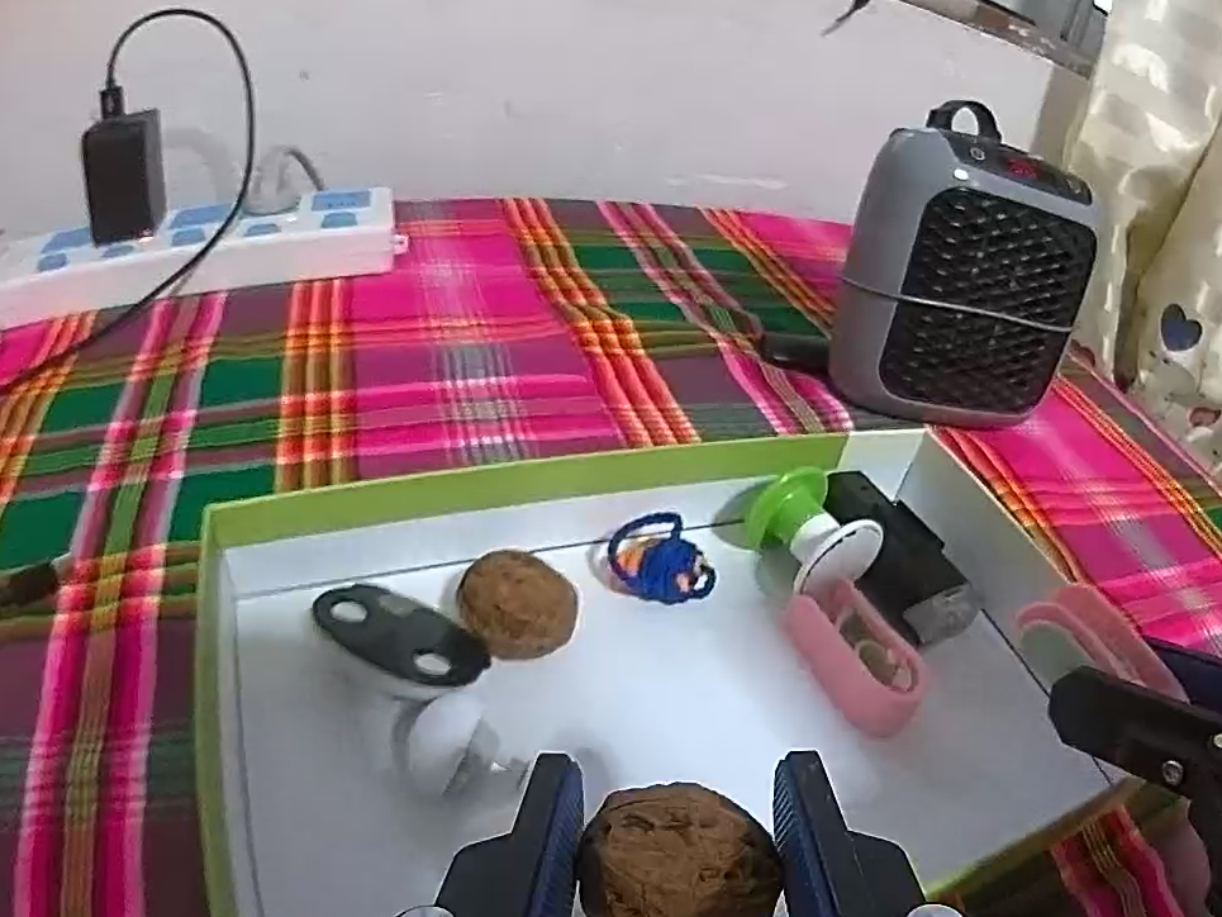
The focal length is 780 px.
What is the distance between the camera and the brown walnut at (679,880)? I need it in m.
Close to 0.100 m.
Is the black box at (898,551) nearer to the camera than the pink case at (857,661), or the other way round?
I'd say the pink case.
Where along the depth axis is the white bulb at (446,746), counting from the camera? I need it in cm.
The white bulb at (446,746) sits about 16.2 cm away.
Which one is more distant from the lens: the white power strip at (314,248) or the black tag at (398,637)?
The white power strip is the more distant one.
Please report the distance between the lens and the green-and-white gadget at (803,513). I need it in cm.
Depth: 23.8 cm.
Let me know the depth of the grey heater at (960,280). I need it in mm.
It's about 290 mm away.
